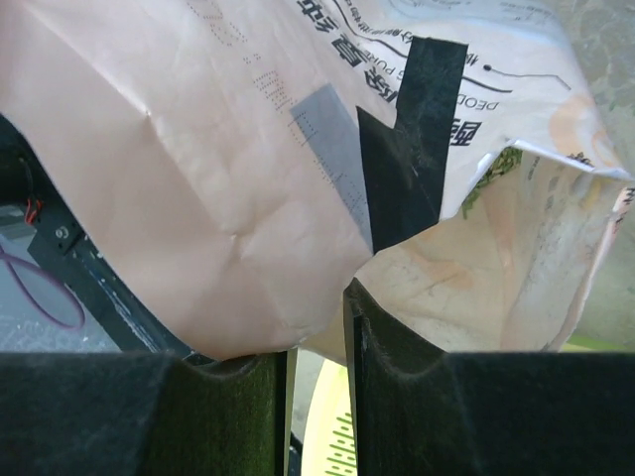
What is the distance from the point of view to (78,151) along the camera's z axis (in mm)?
71

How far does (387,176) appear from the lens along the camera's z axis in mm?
97

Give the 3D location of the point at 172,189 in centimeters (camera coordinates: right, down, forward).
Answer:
(-2.8, -1.0, 7.1)

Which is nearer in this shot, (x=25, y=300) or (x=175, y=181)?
(x=175, y=181)

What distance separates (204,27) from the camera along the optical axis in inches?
3.02

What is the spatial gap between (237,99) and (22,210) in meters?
0.507

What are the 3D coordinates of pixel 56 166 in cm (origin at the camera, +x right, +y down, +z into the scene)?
(-5.1, -1.5, 7.3)

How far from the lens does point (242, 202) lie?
2.97 inches

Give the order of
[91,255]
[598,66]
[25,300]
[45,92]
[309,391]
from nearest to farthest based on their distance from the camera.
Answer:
[45,92]
[598,66]
[309,391]
[91,255]
[25,300]

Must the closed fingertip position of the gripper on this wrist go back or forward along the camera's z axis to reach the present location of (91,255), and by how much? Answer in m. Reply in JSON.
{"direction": "forward", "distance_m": 0.300}

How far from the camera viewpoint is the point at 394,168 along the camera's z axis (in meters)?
0.098

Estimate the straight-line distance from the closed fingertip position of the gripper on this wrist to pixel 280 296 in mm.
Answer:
69

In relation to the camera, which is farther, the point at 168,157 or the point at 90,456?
the point at 168,157

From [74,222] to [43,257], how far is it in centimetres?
8.2

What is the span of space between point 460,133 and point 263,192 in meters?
0.057

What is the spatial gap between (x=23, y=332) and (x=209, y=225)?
2.042ft

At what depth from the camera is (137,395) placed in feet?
0.108

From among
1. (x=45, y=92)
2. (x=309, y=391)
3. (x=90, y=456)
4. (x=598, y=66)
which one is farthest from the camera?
(x=309, y=391)

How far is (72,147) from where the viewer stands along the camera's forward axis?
0.071 m

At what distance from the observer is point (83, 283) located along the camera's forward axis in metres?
0.464

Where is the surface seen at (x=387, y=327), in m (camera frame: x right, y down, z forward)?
(0.015, 0.020, 0.094)

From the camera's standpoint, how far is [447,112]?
4.10 inches

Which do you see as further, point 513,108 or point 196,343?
point 513,108

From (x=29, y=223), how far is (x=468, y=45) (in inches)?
21.07

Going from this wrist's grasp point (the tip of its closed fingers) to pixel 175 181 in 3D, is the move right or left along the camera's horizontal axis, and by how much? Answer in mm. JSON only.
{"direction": "left", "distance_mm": 26}

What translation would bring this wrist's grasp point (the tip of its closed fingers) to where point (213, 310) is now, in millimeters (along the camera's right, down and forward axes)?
(-21, -2, -72)
